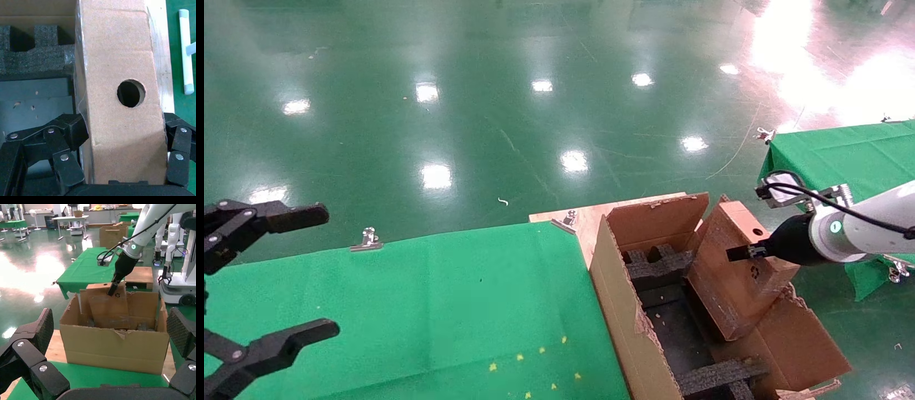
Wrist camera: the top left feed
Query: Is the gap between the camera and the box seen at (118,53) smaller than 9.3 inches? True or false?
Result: True
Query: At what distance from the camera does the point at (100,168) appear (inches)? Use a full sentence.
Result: The camera's distance to the point at (100,168) comes out to 4.3 inches.
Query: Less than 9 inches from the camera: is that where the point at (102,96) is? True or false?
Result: True
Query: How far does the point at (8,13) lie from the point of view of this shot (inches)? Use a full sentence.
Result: Along the camera's viewing axis, the point at (8,13) is 11.1 inches out.
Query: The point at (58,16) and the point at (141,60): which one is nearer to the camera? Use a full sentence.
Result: When the point at (58,16) and the point at (141,60) are compared by distance to the camera, the closer is the point at (141,60).
